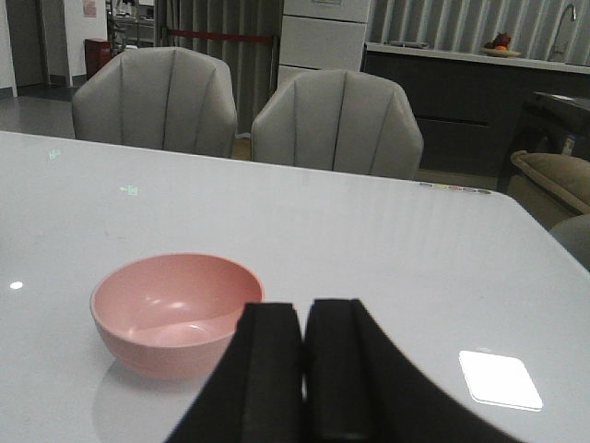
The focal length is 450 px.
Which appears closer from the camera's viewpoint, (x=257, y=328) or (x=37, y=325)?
(x=257, y=328)

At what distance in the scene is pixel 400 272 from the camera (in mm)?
563

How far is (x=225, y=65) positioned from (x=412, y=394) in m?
1.417

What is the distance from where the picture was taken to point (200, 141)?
1362 millimetres

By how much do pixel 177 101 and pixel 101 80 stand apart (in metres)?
0.215

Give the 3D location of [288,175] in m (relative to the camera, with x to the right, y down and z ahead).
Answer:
(-0.008, -0.068, 0.878)

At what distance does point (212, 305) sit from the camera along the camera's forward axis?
0.423 meters

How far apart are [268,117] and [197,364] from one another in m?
0.999

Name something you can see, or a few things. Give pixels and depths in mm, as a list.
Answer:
- bowl (174, 314): 420 mm

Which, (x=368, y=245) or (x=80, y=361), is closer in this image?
(x=80, y=361)

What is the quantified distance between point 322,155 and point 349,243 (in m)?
0.757

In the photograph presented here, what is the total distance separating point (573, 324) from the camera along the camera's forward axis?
0.496 m

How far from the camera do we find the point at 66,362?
1.206 ft

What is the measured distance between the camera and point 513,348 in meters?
0.445

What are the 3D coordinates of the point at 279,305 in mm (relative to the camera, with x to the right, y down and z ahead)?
(-3, 23, 111)

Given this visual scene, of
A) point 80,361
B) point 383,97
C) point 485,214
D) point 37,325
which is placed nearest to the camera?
point 80,361

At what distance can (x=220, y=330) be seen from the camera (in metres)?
0.410

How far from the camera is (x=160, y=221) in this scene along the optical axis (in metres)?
0.634
